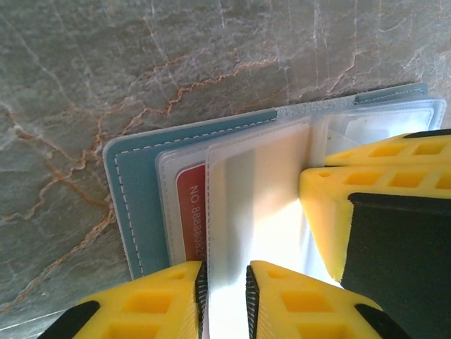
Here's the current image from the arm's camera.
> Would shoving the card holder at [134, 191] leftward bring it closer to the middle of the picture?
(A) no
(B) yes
(A)
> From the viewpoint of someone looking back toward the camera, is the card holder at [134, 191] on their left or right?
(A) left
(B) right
(B)
